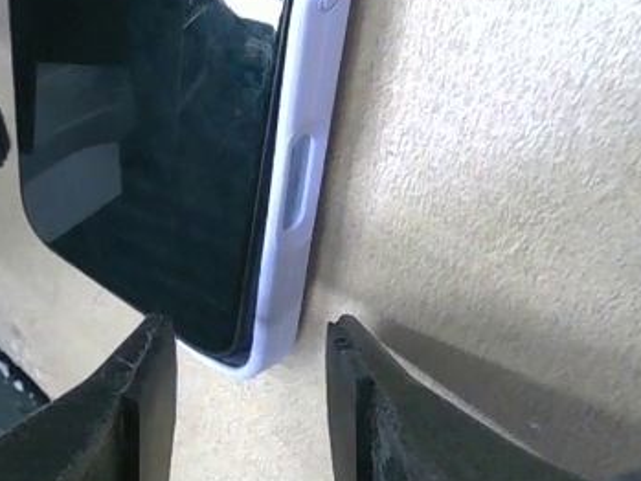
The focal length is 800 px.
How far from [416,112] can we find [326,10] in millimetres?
22

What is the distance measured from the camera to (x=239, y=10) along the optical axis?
13.1cm

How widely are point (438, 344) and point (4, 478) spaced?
0.291 feet

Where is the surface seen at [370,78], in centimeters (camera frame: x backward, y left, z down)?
(-13.4, -0.8, -2.7)

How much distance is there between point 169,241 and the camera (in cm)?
16.6

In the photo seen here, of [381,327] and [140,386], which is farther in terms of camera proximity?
[381,327]

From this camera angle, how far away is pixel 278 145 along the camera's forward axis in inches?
5.36

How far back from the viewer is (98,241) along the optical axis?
185 millimetres

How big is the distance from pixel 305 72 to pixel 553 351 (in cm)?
6.0

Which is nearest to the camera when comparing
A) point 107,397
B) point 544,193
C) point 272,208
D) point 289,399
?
point 107,397

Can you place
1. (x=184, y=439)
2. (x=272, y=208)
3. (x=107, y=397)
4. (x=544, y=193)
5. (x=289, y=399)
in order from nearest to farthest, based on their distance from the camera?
(x=107, y=397)
(x=544, y=193)
(x=272, y=208)
(x=289, y=399)
(x=184, y=439)

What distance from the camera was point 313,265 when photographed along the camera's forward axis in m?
0.161

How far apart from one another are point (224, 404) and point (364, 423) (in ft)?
0.373

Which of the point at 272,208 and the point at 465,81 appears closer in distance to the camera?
the point at 465,81

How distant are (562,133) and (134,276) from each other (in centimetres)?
10.2

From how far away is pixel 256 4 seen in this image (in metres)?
0.129

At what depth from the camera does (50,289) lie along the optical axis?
0.248 m

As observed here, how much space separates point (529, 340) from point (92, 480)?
0.260 ft

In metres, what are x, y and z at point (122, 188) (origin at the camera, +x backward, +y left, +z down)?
(-0.171, 0.043, -0.011)

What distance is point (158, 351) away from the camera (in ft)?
0.404

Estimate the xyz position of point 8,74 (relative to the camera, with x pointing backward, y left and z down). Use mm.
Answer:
(-217, 88, -47)

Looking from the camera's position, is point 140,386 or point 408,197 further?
point 408,197

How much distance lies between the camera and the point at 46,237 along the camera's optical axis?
20.0 centimetres
